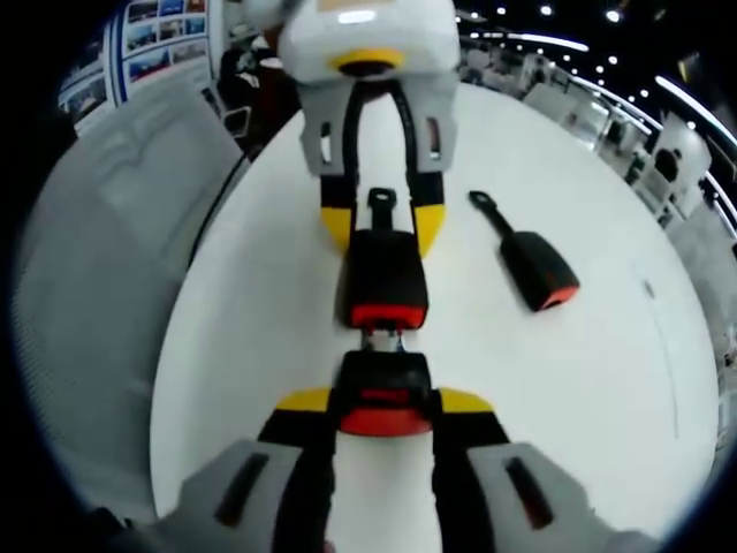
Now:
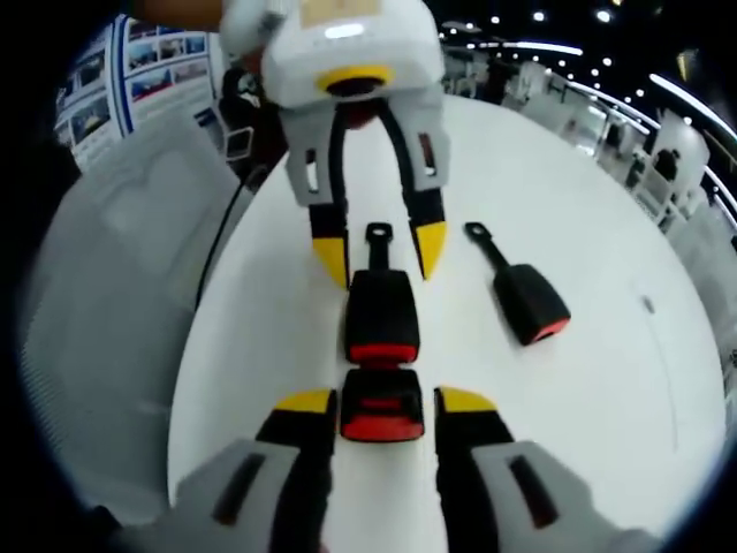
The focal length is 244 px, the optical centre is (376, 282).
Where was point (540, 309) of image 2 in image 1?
[549, 274]
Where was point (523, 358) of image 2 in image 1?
[531, 325]
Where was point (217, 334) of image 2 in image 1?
[209, 299]
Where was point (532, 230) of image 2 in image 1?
[536, 206]
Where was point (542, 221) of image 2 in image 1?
[545, 199]
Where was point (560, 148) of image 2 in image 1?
[562, 138]
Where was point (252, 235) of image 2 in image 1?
[250, 201]
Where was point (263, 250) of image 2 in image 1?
[261, 215]
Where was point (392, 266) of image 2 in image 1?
[396, 228]
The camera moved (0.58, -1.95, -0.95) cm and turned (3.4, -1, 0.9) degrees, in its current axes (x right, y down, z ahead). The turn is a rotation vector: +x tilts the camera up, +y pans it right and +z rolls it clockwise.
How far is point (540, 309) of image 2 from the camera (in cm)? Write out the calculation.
Match in image 1: (549, 274)
Lens distortion: too large to triangulate
Depth ≈ 16.3 cm
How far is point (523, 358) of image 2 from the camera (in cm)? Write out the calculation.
Match in image 1: (531, 325)
Lens distortion: too large to triangulate
Depth ≈ 16.8 cm
